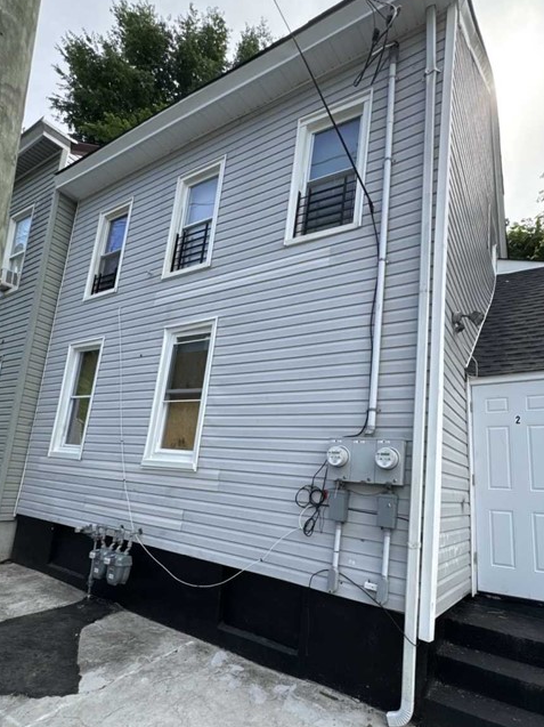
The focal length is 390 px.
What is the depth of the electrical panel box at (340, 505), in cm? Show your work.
Edge pixels: (339, 487), (337, 523)
Real span ≈ 30.9 cm
Span in the image = √((339 − 337)² + (523 − 487)²) = 36 px
Distance from the camera = focal length × real span ÷ span in the image = 390 × 30.9 ÷ 36 = 334.8 cm
